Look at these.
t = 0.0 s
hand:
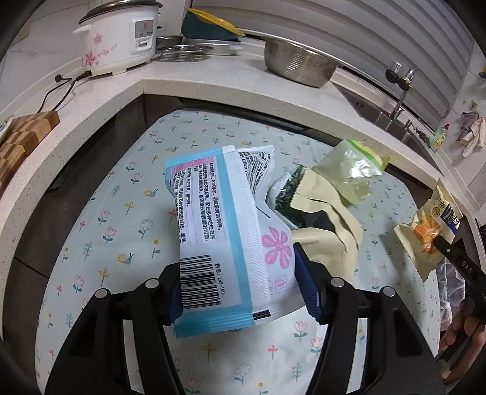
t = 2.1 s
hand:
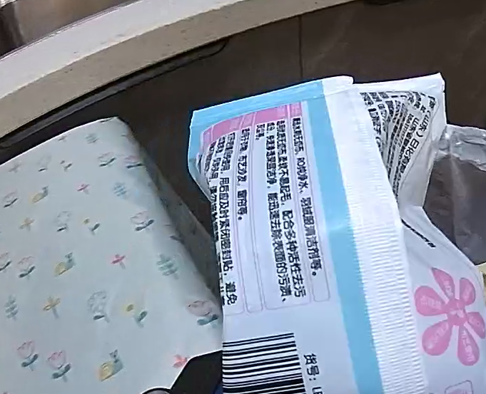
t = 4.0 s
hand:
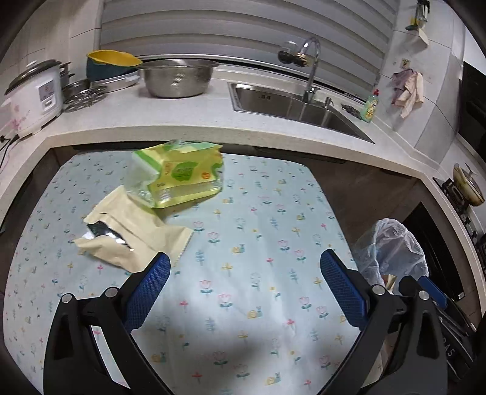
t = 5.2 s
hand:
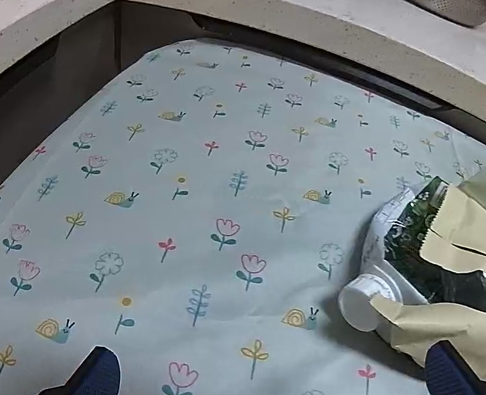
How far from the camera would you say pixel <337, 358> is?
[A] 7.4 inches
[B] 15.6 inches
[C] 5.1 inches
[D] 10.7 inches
A
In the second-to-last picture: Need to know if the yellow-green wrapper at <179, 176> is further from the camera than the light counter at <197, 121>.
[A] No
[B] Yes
A
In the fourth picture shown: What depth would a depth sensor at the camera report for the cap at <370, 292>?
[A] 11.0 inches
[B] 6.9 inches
B
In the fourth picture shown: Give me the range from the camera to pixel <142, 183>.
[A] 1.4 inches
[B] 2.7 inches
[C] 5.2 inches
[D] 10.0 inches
D
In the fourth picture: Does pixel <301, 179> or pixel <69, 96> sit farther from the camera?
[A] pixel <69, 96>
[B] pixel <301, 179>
A
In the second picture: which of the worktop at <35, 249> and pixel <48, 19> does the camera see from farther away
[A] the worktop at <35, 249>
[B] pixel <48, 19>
B
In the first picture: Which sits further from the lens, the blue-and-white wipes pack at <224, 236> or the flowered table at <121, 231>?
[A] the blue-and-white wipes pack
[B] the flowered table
B
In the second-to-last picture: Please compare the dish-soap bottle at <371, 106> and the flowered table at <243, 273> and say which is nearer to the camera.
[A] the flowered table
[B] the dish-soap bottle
A
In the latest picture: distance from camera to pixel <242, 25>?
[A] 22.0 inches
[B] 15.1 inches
B
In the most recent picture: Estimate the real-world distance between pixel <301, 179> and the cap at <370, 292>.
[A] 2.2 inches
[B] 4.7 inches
B
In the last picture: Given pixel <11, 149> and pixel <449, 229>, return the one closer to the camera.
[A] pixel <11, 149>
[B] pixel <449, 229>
B
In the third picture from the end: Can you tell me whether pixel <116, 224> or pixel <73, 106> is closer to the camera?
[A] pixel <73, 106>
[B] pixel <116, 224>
B
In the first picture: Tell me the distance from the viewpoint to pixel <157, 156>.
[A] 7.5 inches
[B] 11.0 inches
B
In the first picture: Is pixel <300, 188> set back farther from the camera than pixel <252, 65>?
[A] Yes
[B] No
B
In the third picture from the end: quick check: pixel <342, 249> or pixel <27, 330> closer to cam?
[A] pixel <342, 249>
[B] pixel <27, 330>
A
